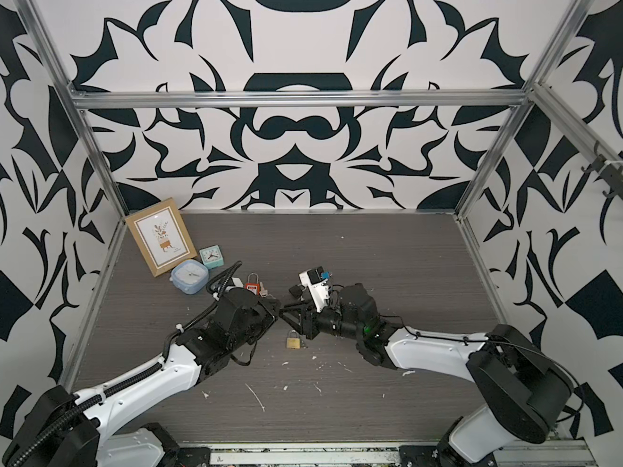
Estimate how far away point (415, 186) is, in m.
1.216
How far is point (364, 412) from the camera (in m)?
0.830
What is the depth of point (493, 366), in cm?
46.9
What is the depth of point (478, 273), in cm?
112.5
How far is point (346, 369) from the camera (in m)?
0.897
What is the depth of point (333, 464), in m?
0.771
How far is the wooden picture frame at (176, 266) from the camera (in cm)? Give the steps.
Actual size ≈ 13.8 cm
Edge pixels: (154, 276), (197, 255)
Size in the image = √((197 − 154)² + (276 − 255)²) = 48 px
Focal length ≈ 360 px
Depth = focal length × actual size / size in the image = 360 × 13.8 / 48 = 103.5 cm
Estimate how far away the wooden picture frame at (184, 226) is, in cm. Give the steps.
Actual size ≈ 19.0 cm
Edge pixels: (171, 196), (197, 255)
Size in the image = √((197 − 171)² + (255 − 196)²) = 64 px
Depth = focal length × actual size / size in the image = 360 × 19.0 / 64 = 106.9 cm
